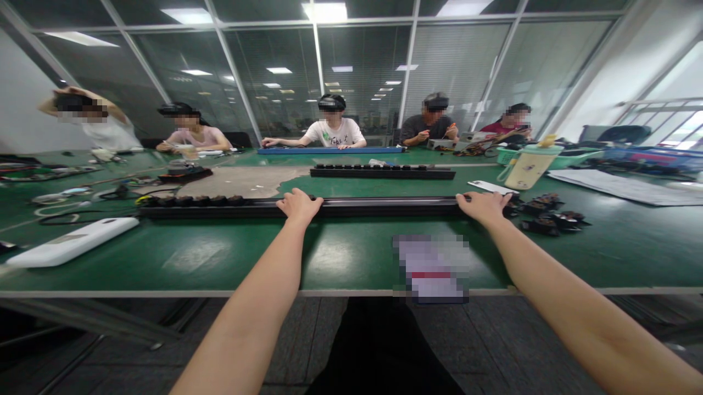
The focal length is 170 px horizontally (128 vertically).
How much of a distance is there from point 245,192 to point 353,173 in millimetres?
432

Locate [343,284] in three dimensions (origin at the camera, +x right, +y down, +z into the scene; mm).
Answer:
(-16, 163, 260)

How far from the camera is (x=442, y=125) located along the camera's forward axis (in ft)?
5.322

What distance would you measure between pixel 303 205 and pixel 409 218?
261 millimetres

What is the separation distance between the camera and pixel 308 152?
129.4 cm

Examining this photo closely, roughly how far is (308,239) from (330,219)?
91 mm

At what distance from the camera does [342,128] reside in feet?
5.245

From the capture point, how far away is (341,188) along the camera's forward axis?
63.8 cm

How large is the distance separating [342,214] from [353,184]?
256mm

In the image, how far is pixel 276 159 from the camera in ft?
4.515

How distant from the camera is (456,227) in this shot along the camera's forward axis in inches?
15.48

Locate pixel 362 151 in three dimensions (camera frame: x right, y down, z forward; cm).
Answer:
(6.0, -51.4, 128.5)

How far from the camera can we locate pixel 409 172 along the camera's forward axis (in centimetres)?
74.5

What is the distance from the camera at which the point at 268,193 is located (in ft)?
1.959

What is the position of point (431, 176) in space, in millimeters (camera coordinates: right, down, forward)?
(333, -154, 735)

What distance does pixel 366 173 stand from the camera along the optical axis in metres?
0.753

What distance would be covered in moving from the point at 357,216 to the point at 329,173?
1.348ft
